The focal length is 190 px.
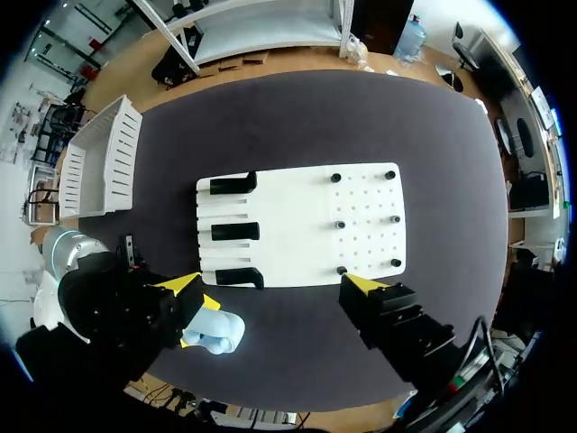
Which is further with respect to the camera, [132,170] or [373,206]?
[132,170]

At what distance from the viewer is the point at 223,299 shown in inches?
10.21

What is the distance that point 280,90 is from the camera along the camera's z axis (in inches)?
10.59

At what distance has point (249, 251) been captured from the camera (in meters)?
0.251

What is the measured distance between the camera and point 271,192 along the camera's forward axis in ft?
0.826

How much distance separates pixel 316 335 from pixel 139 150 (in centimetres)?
46.8

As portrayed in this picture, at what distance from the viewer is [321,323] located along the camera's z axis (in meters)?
0.238

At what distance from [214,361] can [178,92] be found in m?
1.691

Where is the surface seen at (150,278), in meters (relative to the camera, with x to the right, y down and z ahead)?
(-0.116, 0.062, 0.138)

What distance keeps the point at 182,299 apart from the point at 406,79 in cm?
44.8

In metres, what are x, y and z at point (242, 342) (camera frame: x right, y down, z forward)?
(-0.056, 0.213, 0.252)

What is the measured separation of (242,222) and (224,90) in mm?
238

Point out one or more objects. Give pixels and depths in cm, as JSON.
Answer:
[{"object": "case", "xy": [216, 332], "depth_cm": 9.7}]

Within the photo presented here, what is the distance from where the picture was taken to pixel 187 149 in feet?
0.934

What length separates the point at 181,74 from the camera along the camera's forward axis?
1.087 metres

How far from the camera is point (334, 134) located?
0.828 ft

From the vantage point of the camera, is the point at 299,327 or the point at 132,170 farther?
the point at 132,170

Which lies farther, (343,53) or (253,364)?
(343,53)
